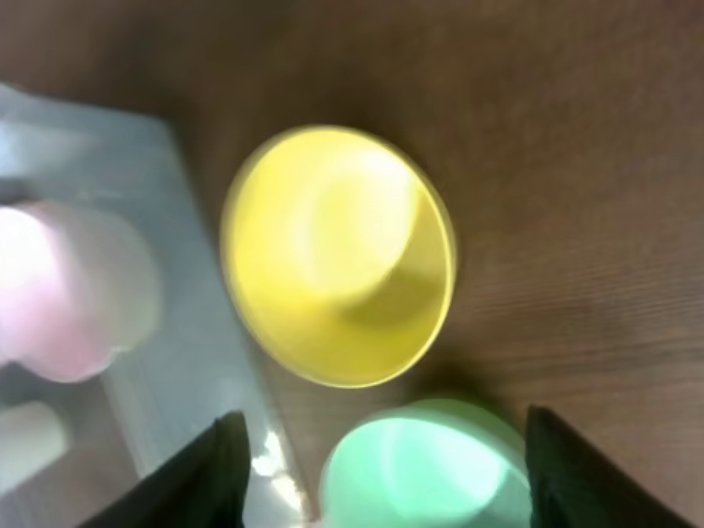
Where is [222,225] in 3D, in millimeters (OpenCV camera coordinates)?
(-82, -25, 307)

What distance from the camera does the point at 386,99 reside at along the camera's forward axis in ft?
0.770

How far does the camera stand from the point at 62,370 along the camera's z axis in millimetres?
322

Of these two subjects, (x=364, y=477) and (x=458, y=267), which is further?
(x=364, y=477)

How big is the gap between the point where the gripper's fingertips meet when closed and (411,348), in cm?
12.2

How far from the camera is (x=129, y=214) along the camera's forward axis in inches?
11.19

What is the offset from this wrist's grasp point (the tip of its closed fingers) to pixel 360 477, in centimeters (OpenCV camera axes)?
(0.0, 8.2, 16.5)

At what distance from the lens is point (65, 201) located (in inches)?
10.97

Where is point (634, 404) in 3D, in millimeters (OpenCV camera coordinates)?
(125, 62, 204)

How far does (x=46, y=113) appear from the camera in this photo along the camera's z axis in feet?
0.790

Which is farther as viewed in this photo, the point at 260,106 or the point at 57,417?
the point at 57,417

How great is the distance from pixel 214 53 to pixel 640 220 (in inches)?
9.61

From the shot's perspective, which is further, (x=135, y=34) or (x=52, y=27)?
(x=52, y=27)

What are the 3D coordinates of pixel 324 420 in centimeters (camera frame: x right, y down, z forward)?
(-1.6, 9.7, 29.6)

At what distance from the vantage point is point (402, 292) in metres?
0.243

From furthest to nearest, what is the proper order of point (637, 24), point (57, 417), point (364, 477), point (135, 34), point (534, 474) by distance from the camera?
1. point (57, 417)
2. point (135, 34)
3. point (364, 477)
4. point (637, 24)
5. point (534, 474)

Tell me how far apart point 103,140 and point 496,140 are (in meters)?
0.209

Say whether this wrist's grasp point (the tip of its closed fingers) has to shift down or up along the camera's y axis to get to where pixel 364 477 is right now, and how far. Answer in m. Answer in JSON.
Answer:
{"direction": "down", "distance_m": 0.083}

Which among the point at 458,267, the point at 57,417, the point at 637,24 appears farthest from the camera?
the point at 57,417

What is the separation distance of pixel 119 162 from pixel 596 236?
0.253 meters

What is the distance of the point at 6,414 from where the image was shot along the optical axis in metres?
0.427

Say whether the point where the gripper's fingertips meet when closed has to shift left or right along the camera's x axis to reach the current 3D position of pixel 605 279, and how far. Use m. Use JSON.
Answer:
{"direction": "right", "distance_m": 0.105}

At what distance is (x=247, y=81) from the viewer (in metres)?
0.275

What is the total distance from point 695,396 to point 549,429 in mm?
159

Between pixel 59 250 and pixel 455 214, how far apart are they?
234 mm

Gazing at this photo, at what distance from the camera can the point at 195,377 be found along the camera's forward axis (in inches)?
12.00

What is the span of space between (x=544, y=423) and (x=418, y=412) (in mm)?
144
